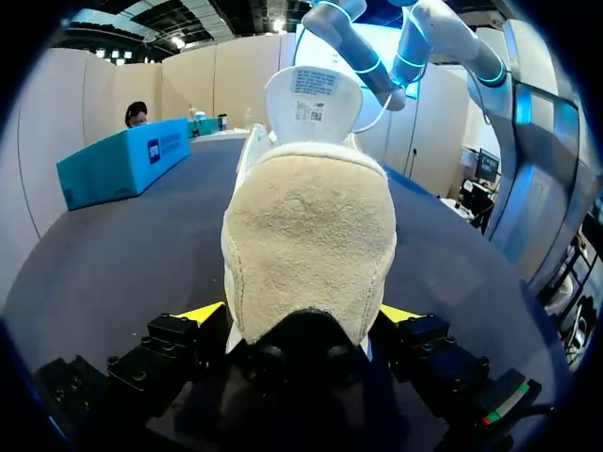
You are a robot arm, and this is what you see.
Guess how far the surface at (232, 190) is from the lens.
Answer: 323mm
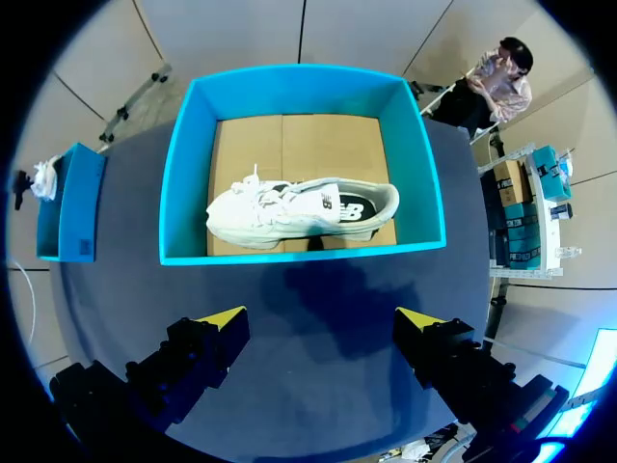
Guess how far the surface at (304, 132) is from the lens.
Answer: 366mm
